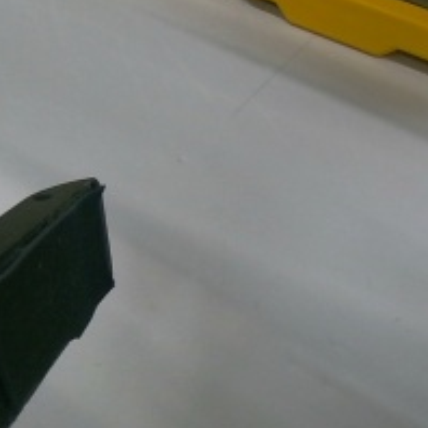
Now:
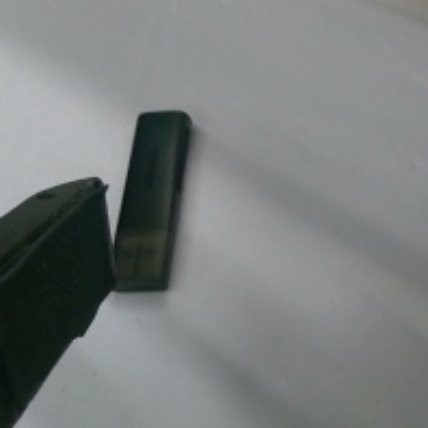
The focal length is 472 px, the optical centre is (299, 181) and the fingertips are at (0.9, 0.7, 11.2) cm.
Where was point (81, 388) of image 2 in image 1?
out of view
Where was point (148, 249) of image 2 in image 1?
out of view
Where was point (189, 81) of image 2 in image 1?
out of view
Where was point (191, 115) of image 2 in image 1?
out of view
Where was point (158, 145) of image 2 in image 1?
out of view
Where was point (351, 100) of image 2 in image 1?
[132, 103]
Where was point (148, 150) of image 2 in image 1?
out of view
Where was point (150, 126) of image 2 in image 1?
out of view
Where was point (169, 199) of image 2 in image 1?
out of view
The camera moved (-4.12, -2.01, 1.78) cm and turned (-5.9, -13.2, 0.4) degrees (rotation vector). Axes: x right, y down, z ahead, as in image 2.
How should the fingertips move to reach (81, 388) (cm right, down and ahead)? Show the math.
In image 1: out of view, so can't triangulate
Depth by eye ~ 12.0 cm
Right of the camera = (x - centre x) * depth / focal length = (81 - 299) * 12.0 / 472 = -5.5 cm
Down from the camera = (y - centre y) * depth / focal length = (388 - 181) * 12.0 / 472 = 5.3 cm
Offset = (right, down, depth) - fingertips = (-5.5, 5.3, 12.0) - (0.9, 0.7, 11.2) = (-6.4, 4.6, 0.8) cm
Between the fingers? no
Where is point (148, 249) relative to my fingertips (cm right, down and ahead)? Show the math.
In image 1: out of view, so can't triangulate
Depth by eye ~ 13.3 cm
Right of the camera = (x - centre x) * depth / focal length = (148 - 299) * 13.3 / 472 = -4.3 cm
Down from the camera = (y - centre y) * depth / focal length = (249 - 181) * 13.3 / 472 = 1.9 cm
Offset = (right, down, depth) - fingertips = (-4.3, 1.9, 13.3) - (0.9, 0.7, 11.2) = (-5.2, 1.2, 2.1) cm
Between the fingers? no
